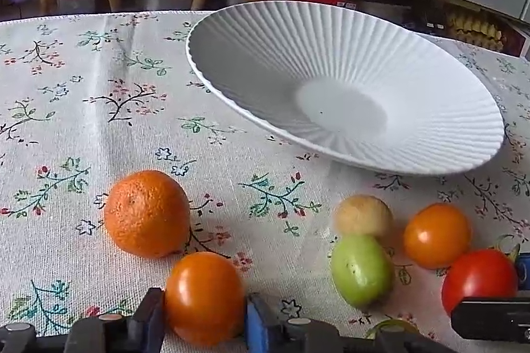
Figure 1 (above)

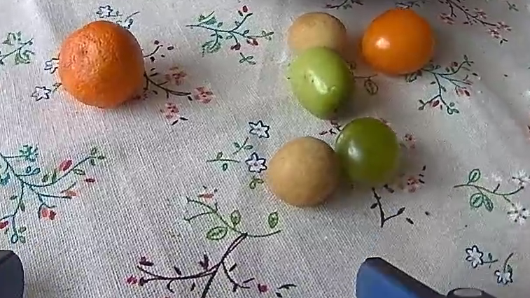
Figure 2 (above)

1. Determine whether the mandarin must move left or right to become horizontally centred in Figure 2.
right
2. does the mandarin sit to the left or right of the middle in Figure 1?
left
